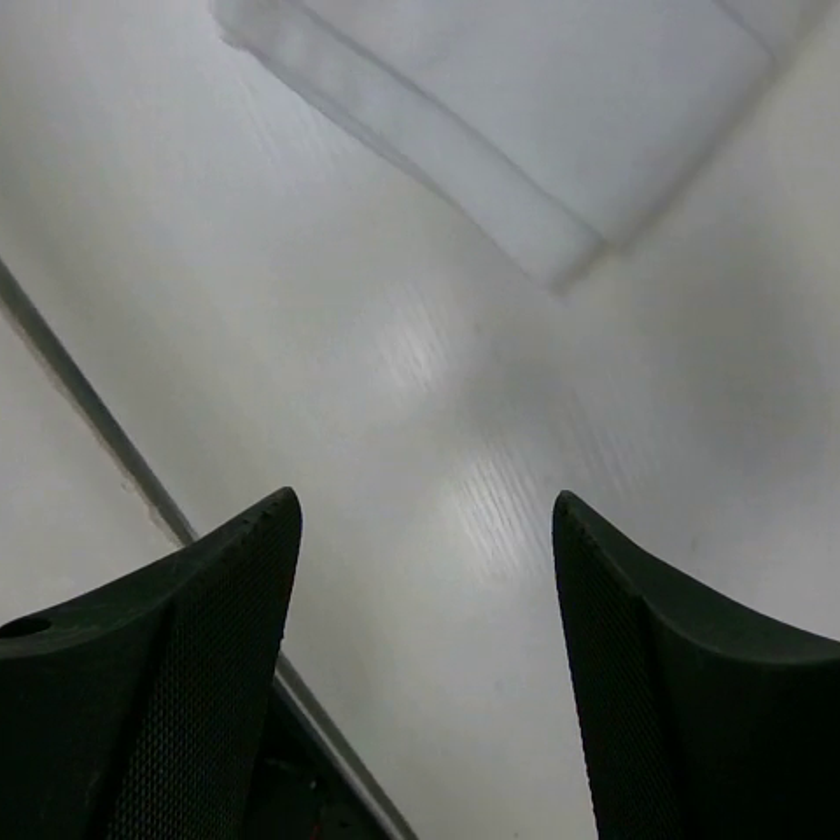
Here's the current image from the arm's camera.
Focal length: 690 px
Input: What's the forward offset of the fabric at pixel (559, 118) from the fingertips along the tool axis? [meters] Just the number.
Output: 0.146
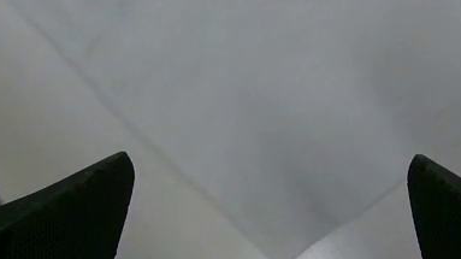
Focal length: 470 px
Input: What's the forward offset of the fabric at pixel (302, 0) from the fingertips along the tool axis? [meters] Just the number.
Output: 0.139
